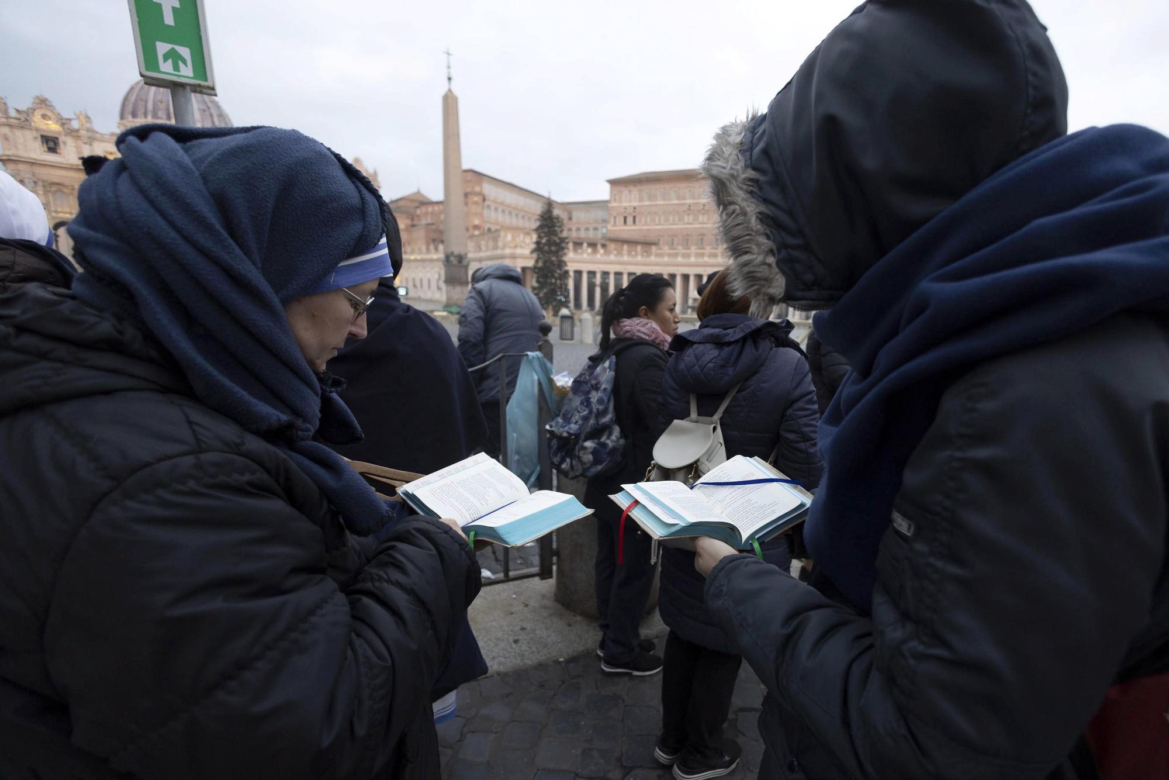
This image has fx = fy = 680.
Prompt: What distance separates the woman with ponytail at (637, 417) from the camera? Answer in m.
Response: 2.471 meters

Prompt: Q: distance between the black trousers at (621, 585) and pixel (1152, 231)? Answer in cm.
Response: 198.3 centimeters

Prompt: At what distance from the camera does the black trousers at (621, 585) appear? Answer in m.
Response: 2.548 meters

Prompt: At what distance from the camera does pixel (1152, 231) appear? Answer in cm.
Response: 92.5 centimeters

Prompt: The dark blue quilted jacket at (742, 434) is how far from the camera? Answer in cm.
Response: 209.0 centimeters

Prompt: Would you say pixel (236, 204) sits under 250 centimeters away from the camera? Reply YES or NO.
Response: YES

